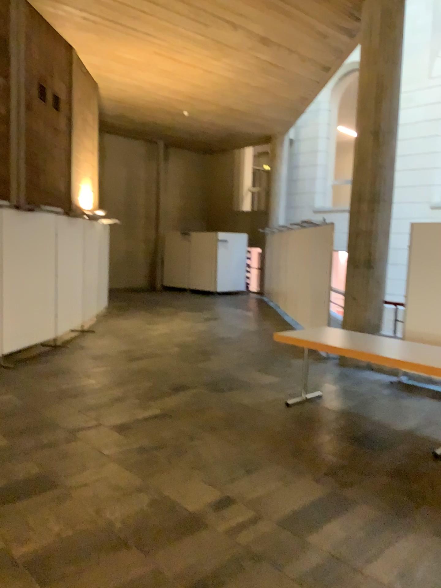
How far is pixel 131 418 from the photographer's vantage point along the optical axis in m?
4.38

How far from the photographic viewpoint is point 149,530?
2713 millimetres

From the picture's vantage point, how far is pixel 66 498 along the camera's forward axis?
302 centimetres

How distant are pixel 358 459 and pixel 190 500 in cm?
143

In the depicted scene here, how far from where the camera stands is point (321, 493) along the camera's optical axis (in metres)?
3.20

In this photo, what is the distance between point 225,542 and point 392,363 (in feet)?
6.96

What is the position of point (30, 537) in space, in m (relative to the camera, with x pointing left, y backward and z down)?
(1.01, -2.61, 1.33)

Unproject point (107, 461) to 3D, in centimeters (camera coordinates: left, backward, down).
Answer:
(81, -354, 126)

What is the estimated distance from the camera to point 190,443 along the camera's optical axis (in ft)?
12.8

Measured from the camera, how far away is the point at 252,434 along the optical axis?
4.14 m

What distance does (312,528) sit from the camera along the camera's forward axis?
280 centimetres

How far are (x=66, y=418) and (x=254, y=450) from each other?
5.61 ft

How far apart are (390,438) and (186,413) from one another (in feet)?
5.96

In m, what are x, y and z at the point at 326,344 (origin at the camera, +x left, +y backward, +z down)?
(-1.00, -4.58, 0.53)

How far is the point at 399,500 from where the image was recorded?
10.3ft

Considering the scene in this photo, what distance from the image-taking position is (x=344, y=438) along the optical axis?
414cm
